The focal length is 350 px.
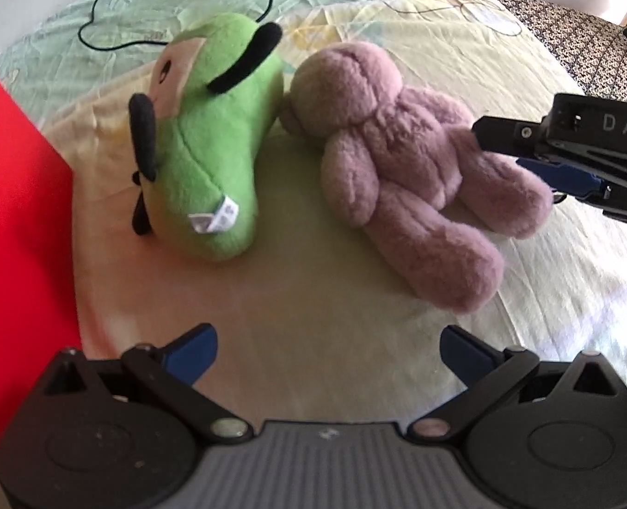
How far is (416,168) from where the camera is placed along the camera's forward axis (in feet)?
0.481

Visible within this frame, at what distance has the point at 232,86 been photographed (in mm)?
130

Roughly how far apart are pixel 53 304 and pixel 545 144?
252 millimetres

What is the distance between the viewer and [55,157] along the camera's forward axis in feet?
0.597

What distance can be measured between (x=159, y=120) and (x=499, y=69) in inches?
10.03

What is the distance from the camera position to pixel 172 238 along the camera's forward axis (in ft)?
0.476

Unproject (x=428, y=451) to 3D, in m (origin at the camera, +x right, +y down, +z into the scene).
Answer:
(0.021, 0.037, 0.054)

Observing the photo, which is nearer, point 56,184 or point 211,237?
point 211,237

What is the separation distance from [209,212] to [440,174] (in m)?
0.103

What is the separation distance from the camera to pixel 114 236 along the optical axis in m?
0.185

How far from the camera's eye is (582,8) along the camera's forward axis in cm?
51.4

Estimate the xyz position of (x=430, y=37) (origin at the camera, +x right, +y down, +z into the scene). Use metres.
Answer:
(0.096, -0.182, 0.235)

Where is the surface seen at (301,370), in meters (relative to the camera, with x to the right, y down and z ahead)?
(-0.006, 0.055, 0.157)

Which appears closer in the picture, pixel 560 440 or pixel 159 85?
pixel 560 440

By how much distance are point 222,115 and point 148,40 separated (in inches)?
8.78

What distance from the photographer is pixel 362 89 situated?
14.5cm

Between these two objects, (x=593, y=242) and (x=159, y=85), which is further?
(x=593, y=242)

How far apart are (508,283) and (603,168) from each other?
0.298ft

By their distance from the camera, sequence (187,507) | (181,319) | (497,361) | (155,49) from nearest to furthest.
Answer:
1. (187,507)
2. (497,361)
3. (181,319)
4. (155,49)

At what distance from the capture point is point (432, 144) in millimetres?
146

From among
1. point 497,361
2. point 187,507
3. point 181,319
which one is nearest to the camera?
point 187,507

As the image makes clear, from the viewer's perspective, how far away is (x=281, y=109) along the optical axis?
0.174 metres
